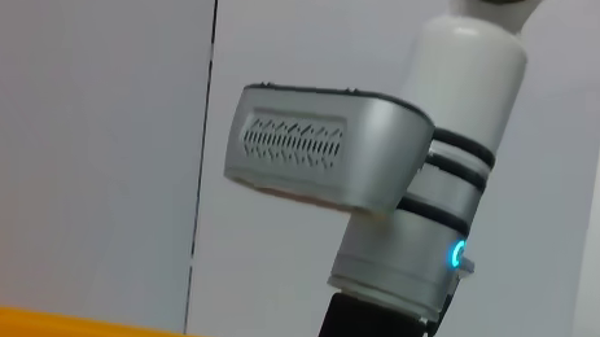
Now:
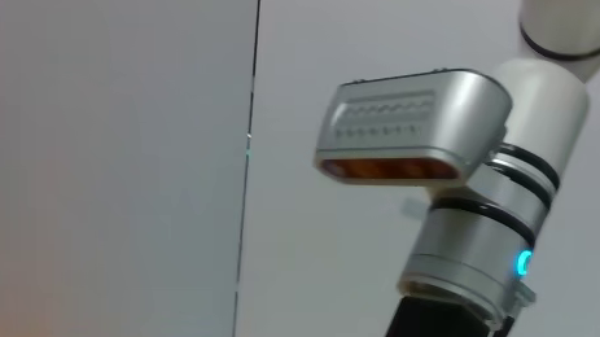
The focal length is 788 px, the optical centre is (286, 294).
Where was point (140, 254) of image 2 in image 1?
[87, 208]
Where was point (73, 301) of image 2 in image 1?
[11, 254]
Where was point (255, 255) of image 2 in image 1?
[212, 216]
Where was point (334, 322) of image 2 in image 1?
[293, 287]
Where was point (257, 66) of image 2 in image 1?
[218, 16]
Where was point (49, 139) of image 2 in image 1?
out of view
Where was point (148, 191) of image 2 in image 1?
[97, 141]
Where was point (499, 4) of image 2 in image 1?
out of view
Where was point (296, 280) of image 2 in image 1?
[254, 243]
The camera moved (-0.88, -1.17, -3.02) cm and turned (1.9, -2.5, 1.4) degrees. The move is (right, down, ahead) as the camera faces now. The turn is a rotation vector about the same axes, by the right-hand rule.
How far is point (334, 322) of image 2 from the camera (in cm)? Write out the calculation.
Match in image 1: (293, 287)
Lens distortion: small
Without the rotation = (293, 287) rotated by (-1.9, 2.5, -1.4) degrees = (328, 313)
Shift in y = 313 - 322 = -9 px, too small to triangulate
Estimated depth ≈ 87.2 cm
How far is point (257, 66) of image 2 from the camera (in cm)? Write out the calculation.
Match in image 1: (218, 16)
Lens distortion: small
Without the rotation = (218, 16) rotated by (-1.9, 2.5, -1.4) degrees = (247, 47)
Shift in y = 47 - 66 = -19 px
Pixels from centre = 47 - 294 = -247 px
Depth = (focal length × move down - pixels from centre × move ahead) / shift = (788 × (-1.17) - (-247) × (-3.02)) / (-19) = (-921.96 - 745.94) / (-19) = -1667.9 / (-19) = 87.8 cm
